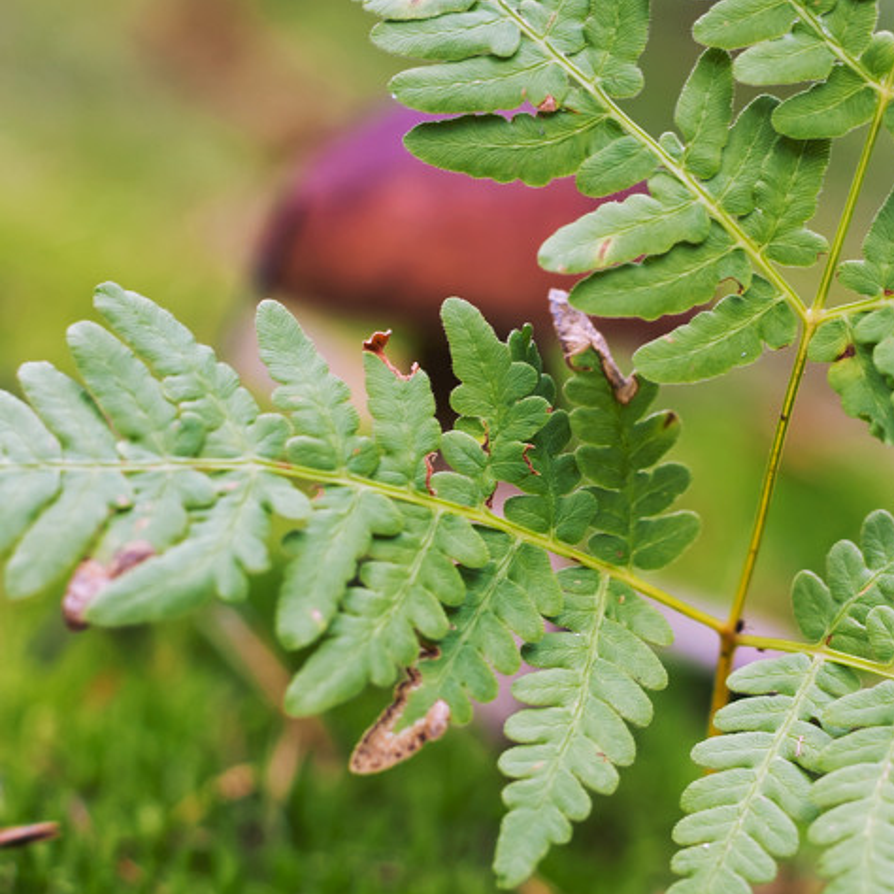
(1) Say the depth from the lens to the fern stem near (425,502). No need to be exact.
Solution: ~173 millimetres
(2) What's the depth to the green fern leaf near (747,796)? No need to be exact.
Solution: ~162 millimetres
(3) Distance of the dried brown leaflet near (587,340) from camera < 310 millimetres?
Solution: yes
